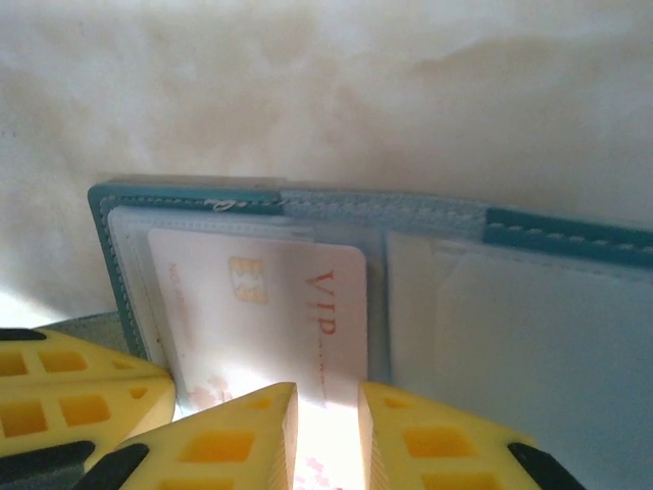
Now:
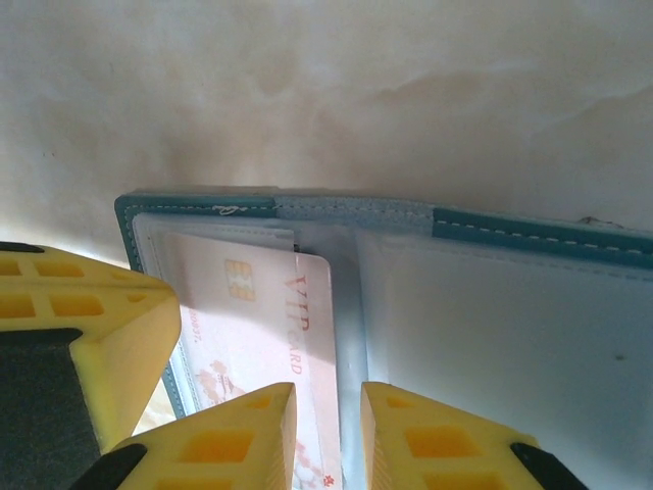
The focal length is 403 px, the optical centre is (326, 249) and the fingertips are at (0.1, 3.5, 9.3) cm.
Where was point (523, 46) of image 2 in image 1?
[616, 2]
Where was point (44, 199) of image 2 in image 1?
[4, 186]
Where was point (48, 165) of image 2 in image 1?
[8, 147]
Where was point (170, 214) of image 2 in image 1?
[154, 208]
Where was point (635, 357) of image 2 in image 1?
out of view
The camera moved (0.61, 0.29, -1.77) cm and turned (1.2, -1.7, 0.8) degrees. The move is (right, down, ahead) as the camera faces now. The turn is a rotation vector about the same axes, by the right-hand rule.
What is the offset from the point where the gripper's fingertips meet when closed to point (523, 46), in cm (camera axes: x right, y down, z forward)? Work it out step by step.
Same point in image 1: (616, 2)
Lens distortion: small
Corrected for the turn = (616, 2) rotated by (-1.2, 1.7, -0.8) degrees = (627, 4)
Parallax in x = 627 - 523 = 104 px
Pixels from centre = 627 - 326 = 301 px
Depth = (focal length × move right - pixels from centre × move ahead) / parallax = (403 × 0.61 - 301 × (-1.77)) / 104 = (245.83 - (-532.77)) / 104 = 778.6 / 104 = 7.5 cm
Right of the camera = (x - centre x) × depth / focal length = (523 - 326) × 7.5 / 403 = 3.7 cm
Down from the camera = (y - centre y) × depth / focal length = (46 - 249) × 7.5 / 403 = -3.8 cm
Offset = (right, down, depth) - fingertips = (3.7, -3.8, 7.5) - (0.1, 3.5, 9.3) = (3.6, -7.3, -1.8) cm
Would the fingertips close on that exact spot? no
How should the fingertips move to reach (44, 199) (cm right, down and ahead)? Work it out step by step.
Same point in image 1: (4, 186)
Lens distortion: small
Corrected for the turn = (4, 186) rotated by (-1.2, 1.7, -0.8) degrees = (23, 200)
Parallax in x = 23 - 44 = -21 px
Pixels from centre = 23 - 326 = -303 px
Depth = (focal length × move right - pixels from centre × move ahead) / parallax = (403 × 0.61 - (-303) × (-1.77)) / (-21) = (245.83 - 536.31) / (-21) = -290.48 / (-21) = 13.8 cm
Right of the camera = (x - centre x) × depth / focal length = (44 - 326) × 13.8 / 403 = -9.7 cm
Down from the camera = (y - centre y) × depth / focal length = (199 - 249) × 13.8 / 403 = -1.7 cm
Offset = (right, down, depth) - fingertips = (-9.7, -1.7, 13.8) - (0.1, 3.5, 9.3) = (-9.8, -5.2, 4.5) cm
Would the fingertips close on that exact spot? no
